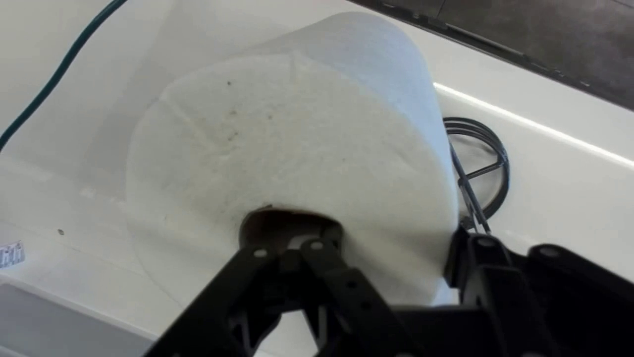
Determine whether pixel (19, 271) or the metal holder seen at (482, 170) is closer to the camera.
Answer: The metal holder seen at (482, 170)
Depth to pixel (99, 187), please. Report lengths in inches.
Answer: 24.9 in
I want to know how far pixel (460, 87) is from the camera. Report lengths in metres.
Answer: 0.458 m
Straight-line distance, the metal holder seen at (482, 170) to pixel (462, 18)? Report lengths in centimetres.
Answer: 92.8 cm
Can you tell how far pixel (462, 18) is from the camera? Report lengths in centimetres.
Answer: 119.3 cm
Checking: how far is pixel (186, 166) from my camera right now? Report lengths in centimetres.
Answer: 14.1 cm
